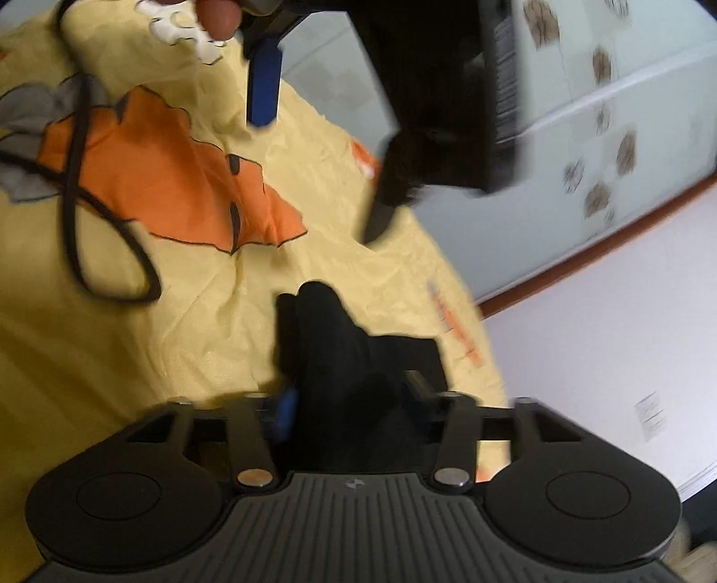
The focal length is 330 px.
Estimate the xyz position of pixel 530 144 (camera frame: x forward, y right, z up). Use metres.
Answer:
(0.764, 0.483, 0.434)

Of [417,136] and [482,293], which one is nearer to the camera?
[417,136]

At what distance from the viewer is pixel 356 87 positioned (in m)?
0.595

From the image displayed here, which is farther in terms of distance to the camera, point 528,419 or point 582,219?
point 582,219

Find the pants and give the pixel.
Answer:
[331, 340]

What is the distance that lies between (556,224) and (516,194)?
0.987 feet

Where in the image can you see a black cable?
[75,179]

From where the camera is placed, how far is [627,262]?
1.133 metres

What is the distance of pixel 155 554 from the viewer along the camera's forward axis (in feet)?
0.107

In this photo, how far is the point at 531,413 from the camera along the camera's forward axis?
79 millimetres

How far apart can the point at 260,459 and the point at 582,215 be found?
1.379 metres

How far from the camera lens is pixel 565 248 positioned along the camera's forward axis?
1.207 m

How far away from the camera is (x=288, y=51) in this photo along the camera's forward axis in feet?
1.653

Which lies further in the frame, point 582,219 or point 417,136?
point 582,219

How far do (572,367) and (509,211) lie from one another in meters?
0.720

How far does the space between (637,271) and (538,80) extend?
1.031 meters

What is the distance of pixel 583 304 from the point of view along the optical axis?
1219 millimetres

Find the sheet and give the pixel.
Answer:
(134, 358)

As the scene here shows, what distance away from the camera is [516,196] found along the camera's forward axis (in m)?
0.933

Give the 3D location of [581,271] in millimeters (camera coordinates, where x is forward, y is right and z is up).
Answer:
(1259, 1018, 136)
